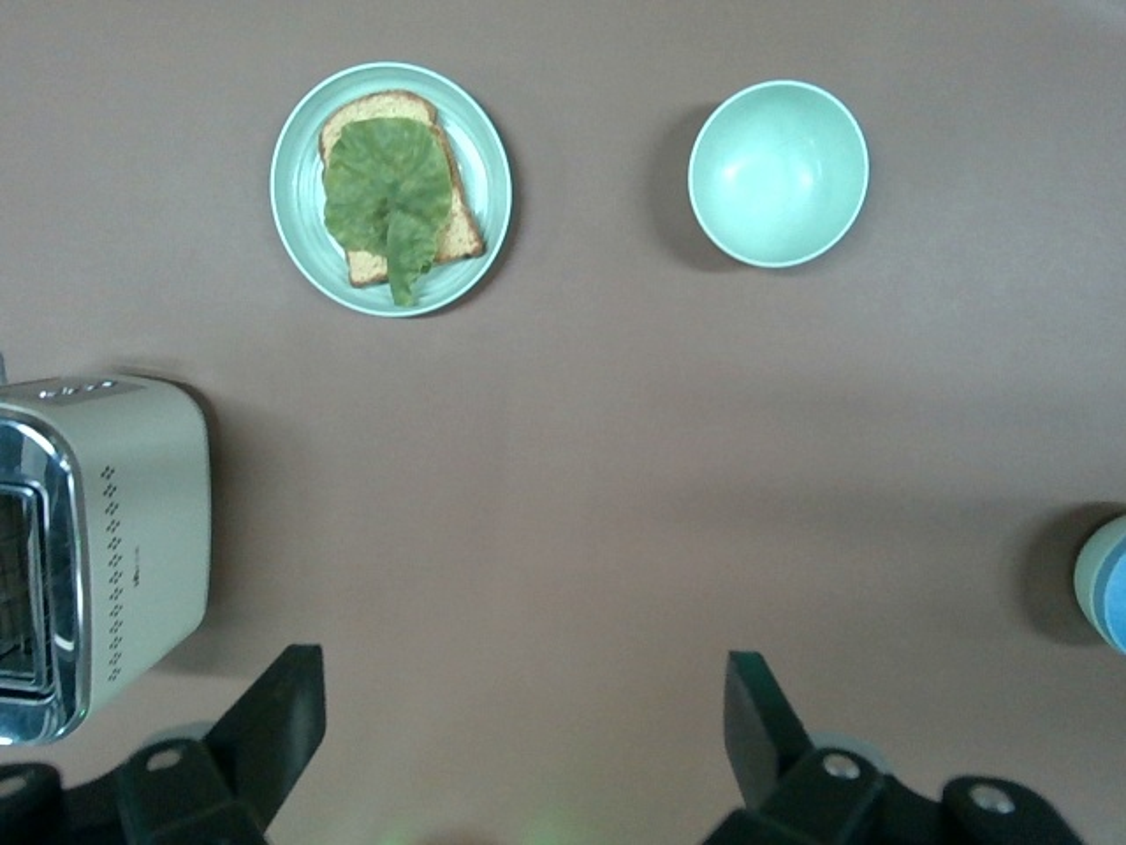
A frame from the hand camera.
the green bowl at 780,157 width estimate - 13.5 cm
